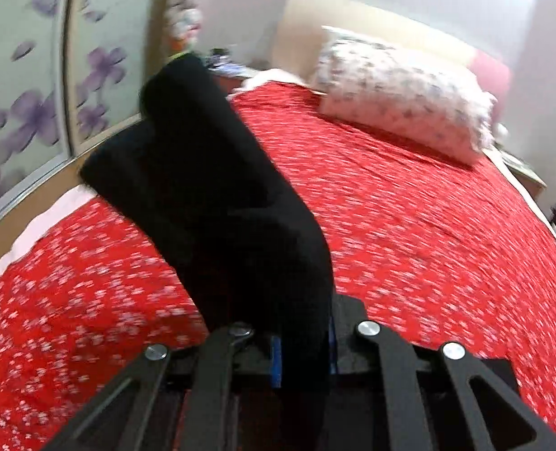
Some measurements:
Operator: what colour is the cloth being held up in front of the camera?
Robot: It's black.
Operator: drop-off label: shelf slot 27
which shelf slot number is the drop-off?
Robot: The drop-off is shelf slot 27.
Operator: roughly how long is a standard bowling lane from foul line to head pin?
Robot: About 18 m (60 ft)
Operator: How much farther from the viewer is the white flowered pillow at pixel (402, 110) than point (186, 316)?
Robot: It's 56.4 centimetres farther away.
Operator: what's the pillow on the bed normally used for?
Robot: Resting your head while sleeping
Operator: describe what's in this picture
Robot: A gripper is holding up a piece of black fabric over a bed with a red patterned cover, with pillows at the far end and purple flower designs on panels at the left.
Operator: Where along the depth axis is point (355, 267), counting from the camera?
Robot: The depth is 44.0 centimetres.
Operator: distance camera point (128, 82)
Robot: 149.1 centimetres.
